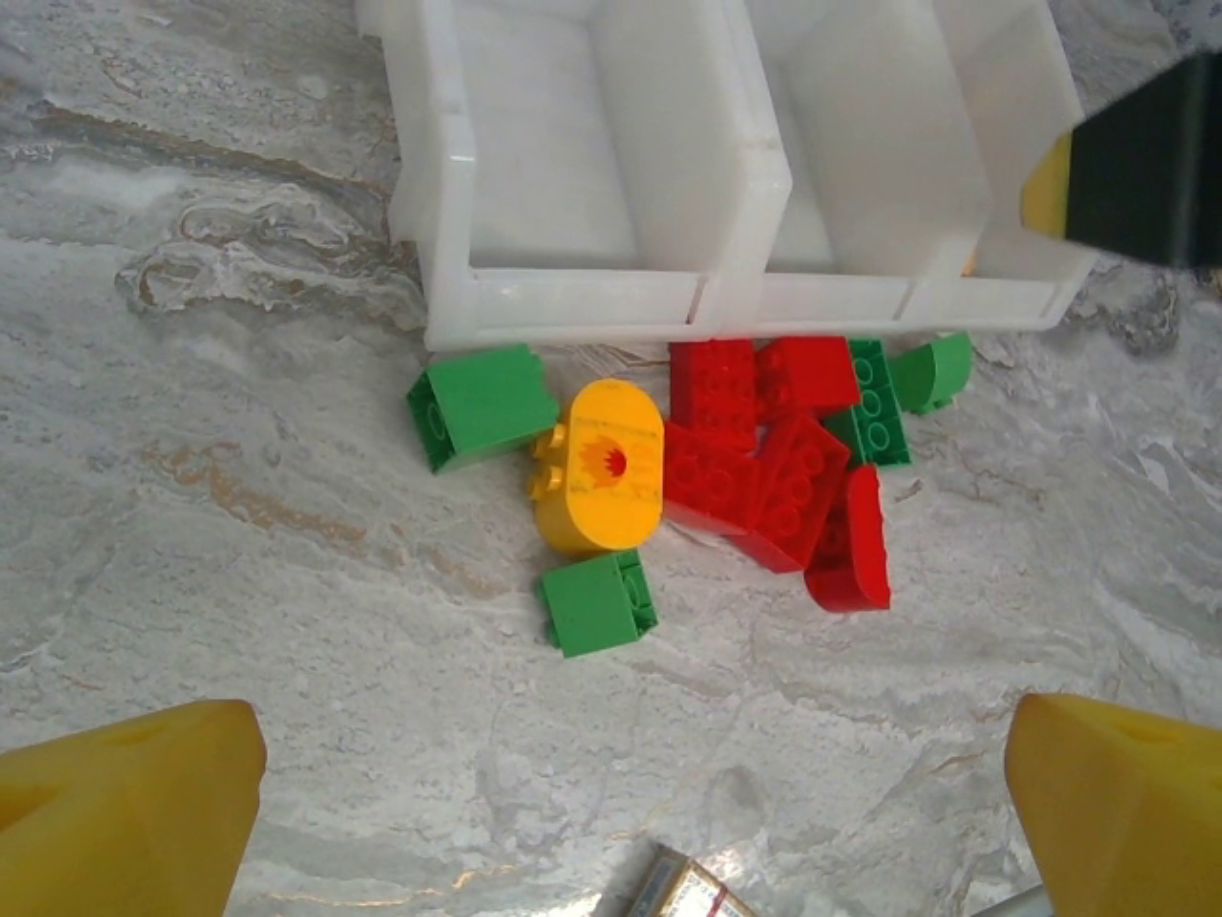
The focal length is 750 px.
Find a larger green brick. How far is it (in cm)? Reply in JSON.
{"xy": [482, 405], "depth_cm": 25.1}
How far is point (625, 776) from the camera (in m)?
0.278
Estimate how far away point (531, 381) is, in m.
0.262
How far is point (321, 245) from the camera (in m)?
0.272
